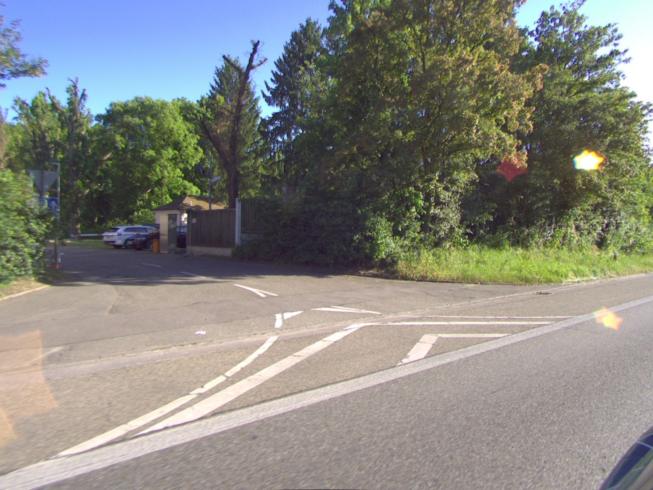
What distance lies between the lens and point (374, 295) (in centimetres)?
1067

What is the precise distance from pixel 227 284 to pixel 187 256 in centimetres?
867

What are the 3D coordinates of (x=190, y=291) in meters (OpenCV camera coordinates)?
(-3.33, 1.08, 9.88)

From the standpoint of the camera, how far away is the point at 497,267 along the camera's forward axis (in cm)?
1600

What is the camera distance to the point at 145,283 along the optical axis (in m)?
10.7

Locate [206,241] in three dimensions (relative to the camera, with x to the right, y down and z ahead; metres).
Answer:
(-5.62, -0.15, 18.94)

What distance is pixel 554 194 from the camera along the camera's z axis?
76.8ft

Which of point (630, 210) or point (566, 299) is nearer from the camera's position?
point (566, 299)

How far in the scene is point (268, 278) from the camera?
12.4m

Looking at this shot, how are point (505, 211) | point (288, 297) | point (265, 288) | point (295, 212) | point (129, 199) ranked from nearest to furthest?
point (288, 297)
point (265, 288)
point (295, 212)
point (505, 211)
point (129, 199)

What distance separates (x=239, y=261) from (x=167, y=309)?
326 inches

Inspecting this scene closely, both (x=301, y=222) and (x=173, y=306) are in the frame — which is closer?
(x=173, y=306)

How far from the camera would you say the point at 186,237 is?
1989 centimetres

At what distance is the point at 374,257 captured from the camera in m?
14.7

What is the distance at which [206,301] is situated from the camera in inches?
353

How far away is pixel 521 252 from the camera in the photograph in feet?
64.0

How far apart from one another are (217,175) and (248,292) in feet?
35.8

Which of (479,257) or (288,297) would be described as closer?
(288,297)

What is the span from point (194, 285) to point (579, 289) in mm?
12301

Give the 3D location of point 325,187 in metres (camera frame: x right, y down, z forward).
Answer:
(-0.04, -2.20, 15.91)

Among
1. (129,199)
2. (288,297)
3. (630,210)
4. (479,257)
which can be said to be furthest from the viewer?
(129,199)

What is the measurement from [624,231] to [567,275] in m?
20.7

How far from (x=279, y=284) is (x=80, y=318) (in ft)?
16.8
